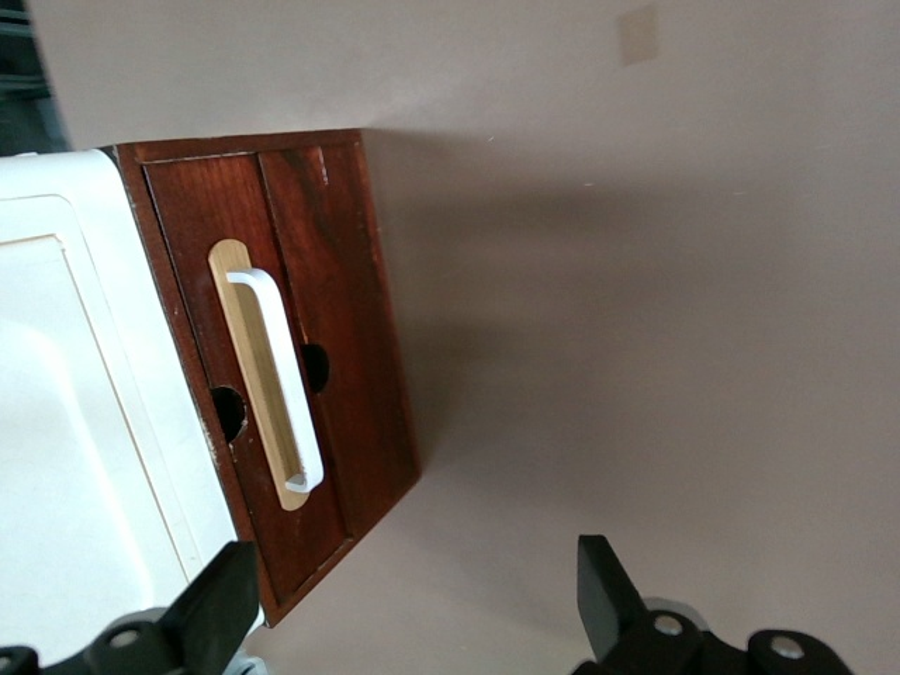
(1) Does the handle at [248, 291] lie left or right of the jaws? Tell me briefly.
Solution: For the handle at [248, 291], it's left.
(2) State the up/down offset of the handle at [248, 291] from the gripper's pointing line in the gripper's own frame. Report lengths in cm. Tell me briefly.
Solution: Moving 5.4 cm up aligns it.
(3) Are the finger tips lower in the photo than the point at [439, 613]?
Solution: No.
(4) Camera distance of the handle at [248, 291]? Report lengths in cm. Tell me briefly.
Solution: That's 36.8 cm.
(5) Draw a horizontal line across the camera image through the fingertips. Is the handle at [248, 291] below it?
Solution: No.
